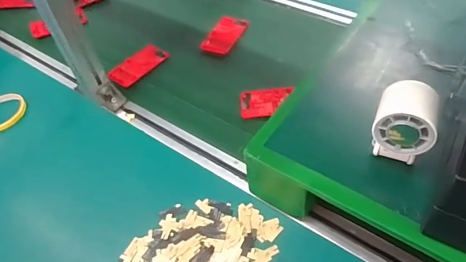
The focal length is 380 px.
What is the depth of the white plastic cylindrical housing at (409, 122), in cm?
43.3
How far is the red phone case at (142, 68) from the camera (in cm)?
76.9
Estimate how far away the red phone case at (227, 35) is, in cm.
80.9
